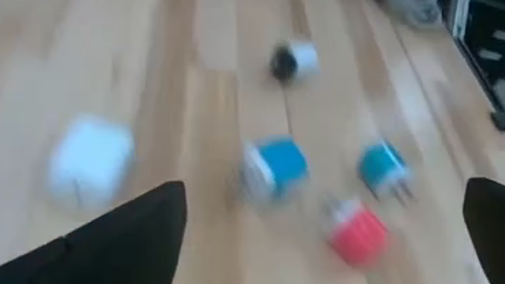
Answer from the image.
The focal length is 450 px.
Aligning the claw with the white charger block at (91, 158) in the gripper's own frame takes 13.1 centimetres to the left and 5.6 centimetres down.
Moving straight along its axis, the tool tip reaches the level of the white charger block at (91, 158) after 14.5 centimetres.
